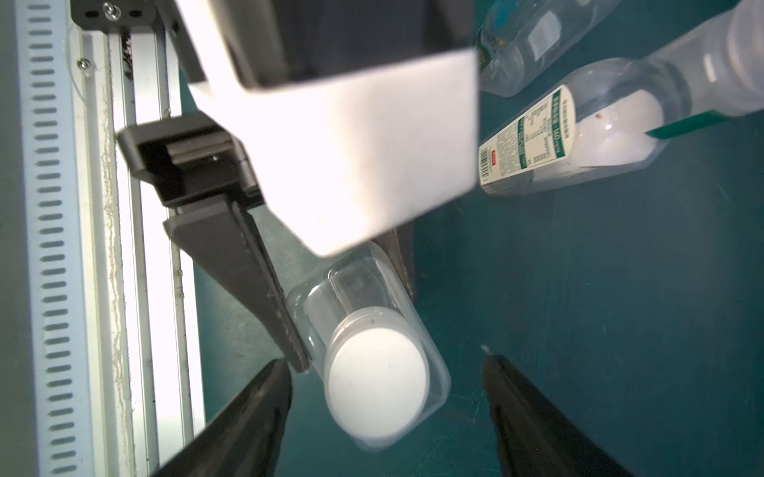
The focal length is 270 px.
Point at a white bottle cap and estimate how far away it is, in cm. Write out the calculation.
Pixel: (378, 370)
Edge pixels: (325, 376), (429, 376)
Size in the image = 429 - 325 = 104 px
Actual size ~ 3.7 cm
Distance from the camera = focal length * actual size / size in the image = 270 * 3.7 / 104 = 9.6 cm
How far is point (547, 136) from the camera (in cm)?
17.9
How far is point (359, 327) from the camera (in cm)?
9.7
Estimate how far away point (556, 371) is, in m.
0.285
